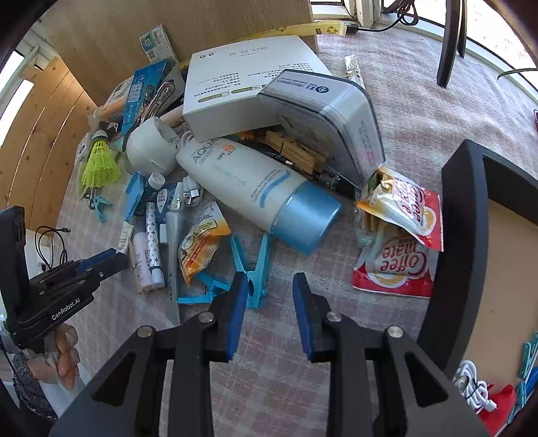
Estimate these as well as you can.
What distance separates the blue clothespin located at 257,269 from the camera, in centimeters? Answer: Close to 13.4 cm.
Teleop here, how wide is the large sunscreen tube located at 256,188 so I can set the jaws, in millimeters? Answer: Roughly 44 mm.
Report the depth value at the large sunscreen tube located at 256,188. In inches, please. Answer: Around 5.0 in.
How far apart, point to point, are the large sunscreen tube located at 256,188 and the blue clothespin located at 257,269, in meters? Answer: That's roughly 0.052 m.
